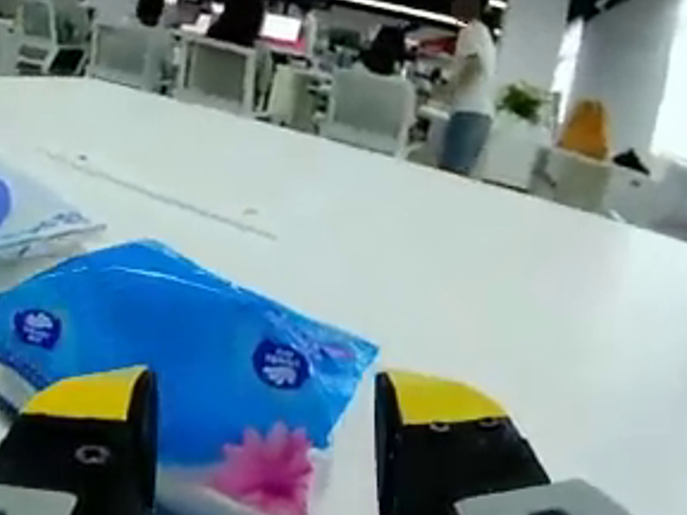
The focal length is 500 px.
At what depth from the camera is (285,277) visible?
37.2cm

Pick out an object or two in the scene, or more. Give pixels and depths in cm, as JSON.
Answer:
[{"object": "blue tissue pack", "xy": [175, 370], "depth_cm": 16.2}]

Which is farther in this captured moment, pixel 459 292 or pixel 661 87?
pixel 661 87

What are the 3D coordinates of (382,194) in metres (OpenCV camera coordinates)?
(0.054, -0.084, 0.683)

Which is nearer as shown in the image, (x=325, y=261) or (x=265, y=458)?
(x=265, y=458)

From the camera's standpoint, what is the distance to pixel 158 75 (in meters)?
3.230

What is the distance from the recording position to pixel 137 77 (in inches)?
123.85

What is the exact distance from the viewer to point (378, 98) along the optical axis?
297.5cm

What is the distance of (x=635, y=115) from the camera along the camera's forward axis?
13.691 feet

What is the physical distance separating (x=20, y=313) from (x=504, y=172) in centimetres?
386.0

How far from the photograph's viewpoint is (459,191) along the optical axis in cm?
83.9

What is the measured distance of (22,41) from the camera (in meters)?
3.155

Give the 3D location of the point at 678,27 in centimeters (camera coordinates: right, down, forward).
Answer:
(319.0, -183.3, 355.5)

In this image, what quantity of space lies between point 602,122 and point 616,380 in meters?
3.832

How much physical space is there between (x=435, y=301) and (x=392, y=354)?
0.329ft

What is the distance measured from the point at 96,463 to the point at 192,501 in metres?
0.094

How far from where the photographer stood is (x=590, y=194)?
326.9 cm

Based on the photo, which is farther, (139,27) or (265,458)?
(139,27)
